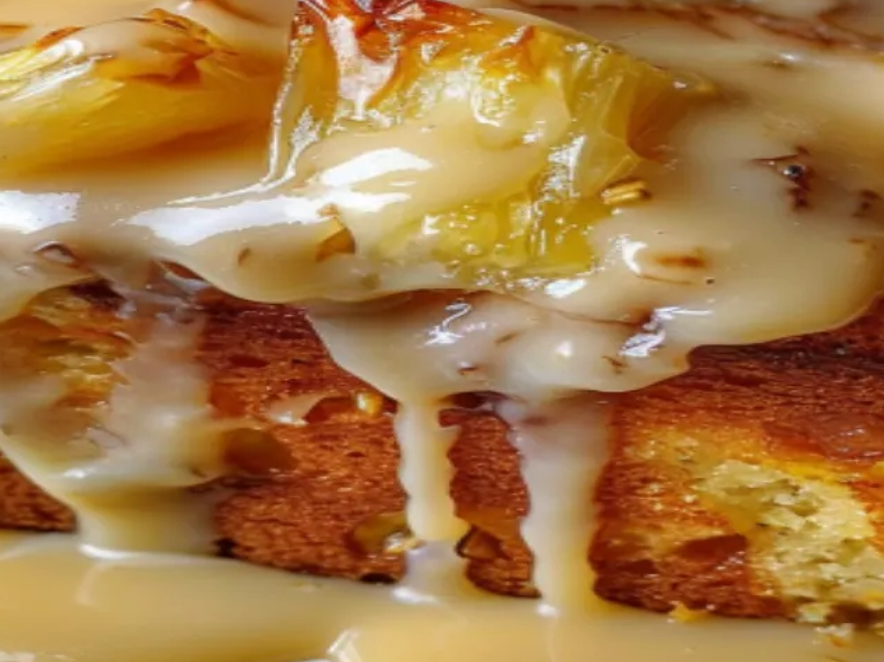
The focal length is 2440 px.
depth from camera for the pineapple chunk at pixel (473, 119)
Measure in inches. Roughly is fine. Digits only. 6
